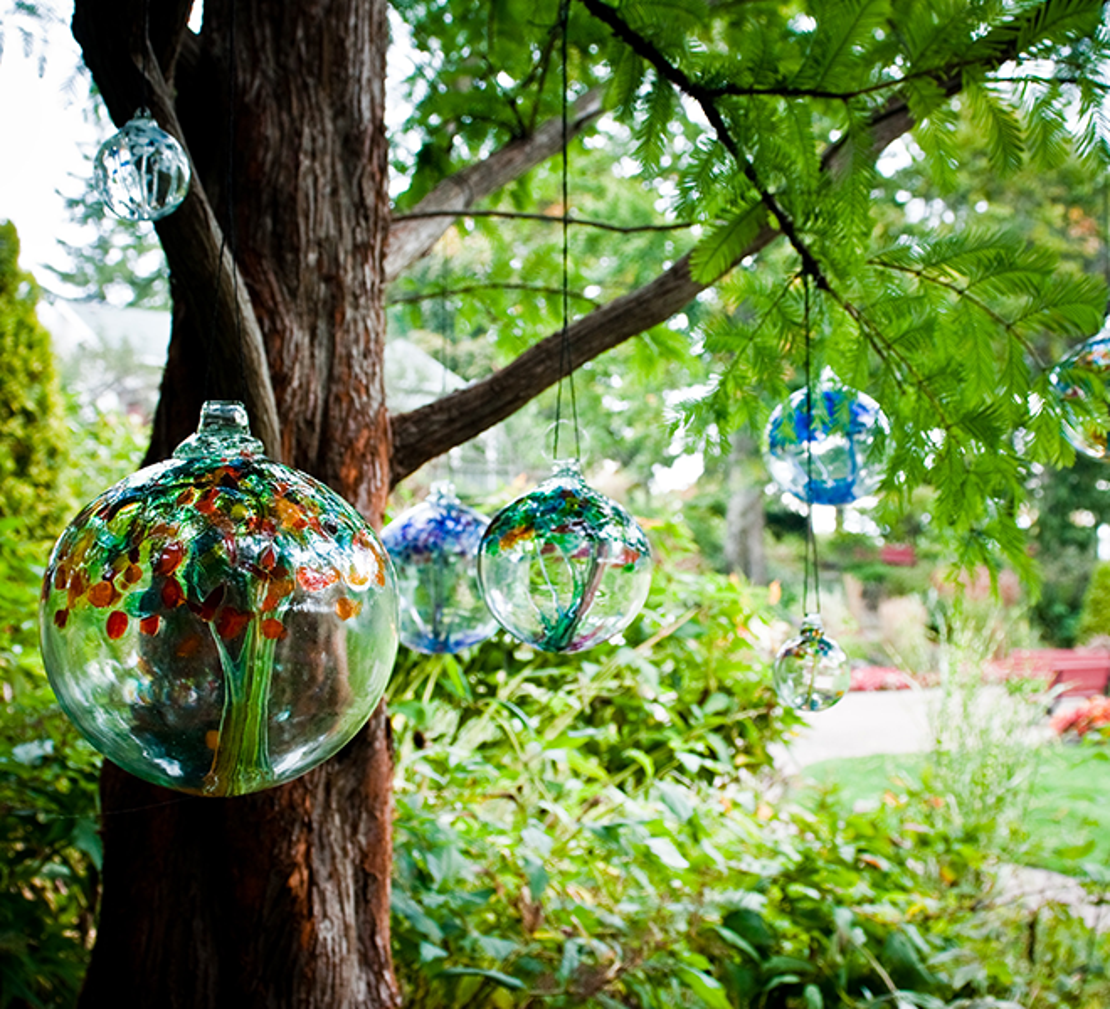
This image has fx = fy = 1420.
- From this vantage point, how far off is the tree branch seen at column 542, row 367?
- 138.3 cm
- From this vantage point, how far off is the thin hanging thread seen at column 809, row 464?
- 131.2 cm
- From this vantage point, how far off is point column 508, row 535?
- 114.9 cm
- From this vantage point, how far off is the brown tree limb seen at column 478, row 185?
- 171.6 cm
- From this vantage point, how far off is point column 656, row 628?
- 208.2 cm
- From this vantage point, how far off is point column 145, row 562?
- 89.1 cm
